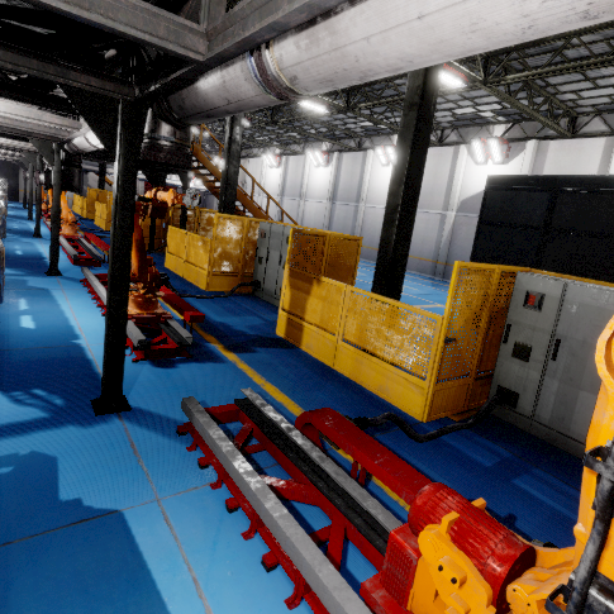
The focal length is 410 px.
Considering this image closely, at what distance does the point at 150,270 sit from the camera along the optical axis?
6.94 meters

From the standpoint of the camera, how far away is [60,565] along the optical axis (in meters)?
2.87

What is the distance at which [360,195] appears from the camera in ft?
97.8

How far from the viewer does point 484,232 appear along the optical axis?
11.7 m

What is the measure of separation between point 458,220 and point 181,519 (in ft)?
76.3

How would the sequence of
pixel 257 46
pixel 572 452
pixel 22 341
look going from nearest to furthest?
pixel 257 46, pixel 572 452, pixel 22 341

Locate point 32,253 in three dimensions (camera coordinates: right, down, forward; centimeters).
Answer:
(-900, -179, 1378)

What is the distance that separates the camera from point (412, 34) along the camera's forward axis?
5.01 feet

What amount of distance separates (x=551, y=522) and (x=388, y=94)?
2056 cm

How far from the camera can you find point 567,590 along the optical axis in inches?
54.6

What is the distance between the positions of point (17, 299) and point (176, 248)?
5946mm

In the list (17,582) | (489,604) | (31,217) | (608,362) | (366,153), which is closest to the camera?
(608,362)

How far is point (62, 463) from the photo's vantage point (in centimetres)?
386

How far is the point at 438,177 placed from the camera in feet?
79.9

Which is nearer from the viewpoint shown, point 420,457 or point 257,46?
point 257,46

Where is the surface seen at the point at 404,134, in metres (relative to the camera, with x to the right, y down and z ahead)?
(1.73, -3.05, 6.93)

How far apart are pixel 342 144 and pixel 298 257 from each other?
2353cm

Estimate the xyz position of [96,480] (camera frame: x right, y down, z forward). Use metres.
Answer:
(-1.82, 1.50, 3.70)

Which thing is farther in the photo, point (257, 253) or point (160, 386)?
point (257, 253)

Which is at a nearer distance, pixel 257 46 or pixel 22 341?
pixel 257 46

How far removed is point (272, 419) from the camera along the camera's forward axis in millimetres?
4343

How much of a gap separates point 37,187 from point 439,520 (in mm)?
19978

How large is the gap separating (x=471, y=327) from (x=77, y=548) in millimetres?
4992
